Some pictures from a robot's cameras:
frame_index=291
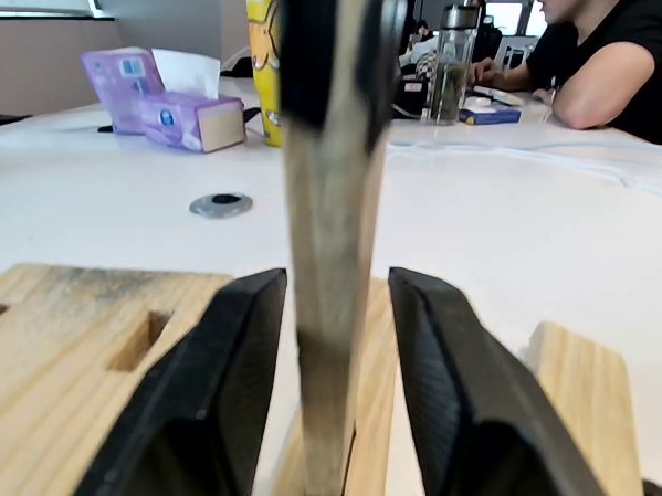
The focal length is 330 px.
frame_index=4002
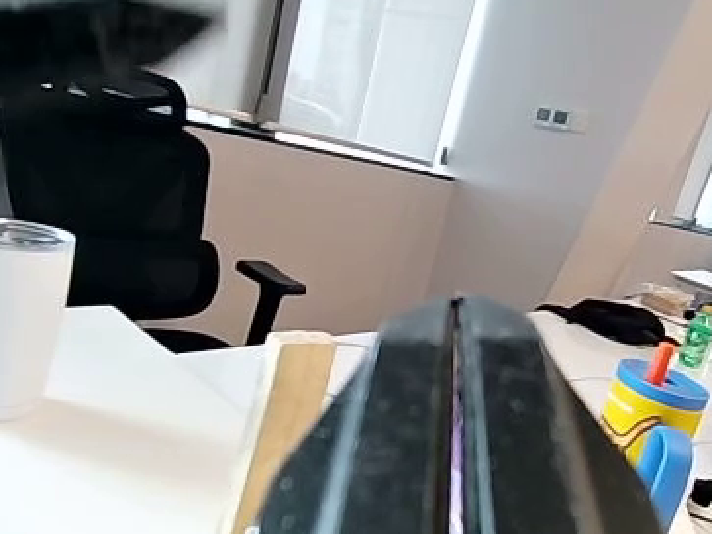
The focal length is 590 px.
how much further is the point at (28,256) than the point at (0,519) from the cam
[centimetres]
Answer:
approximately 7.3 cm
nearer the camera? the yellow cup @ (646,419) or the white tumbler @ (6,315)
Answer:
the yellow cup
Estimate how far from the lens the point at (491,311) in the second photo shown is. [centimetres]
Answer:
approximately 8.1 cm
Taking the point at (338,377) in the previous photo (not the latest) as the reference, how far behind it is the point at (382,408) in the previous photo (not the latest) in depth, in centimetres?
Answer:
approximately 5.4 cm
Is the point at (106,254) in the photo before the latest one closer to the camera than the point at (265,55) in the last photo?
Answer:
yes
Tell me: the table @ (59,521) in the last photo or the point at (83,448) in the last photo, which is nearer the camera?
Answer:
the table @ (59,521) in the last photo
